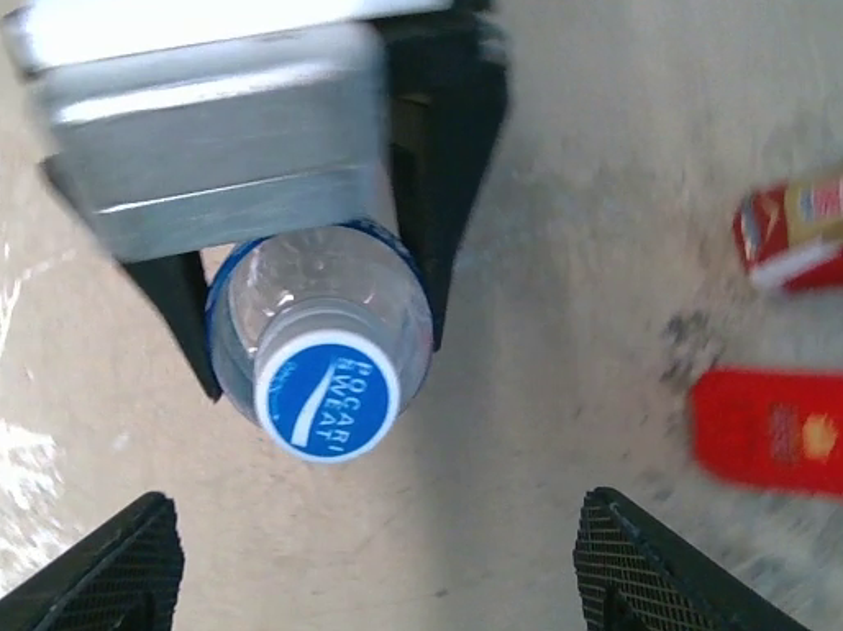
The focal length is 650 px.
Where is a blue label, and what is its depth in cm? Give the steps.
Position in the image: (328, 395)
Edge pixels: (287, 442), (370, 360)
Size in the image = sqrt((370 - 287)^2 + (442 - 360)^2) = 117 px
Real size ≈ 2.4 cm
Depth = focal length * real size / size in the image = 650 * 2.4 / 117 = 13.3 cm
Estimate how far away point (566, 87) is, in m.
0.353
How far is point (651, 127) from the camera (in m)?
0.366
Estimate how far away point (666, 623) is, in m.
0.067
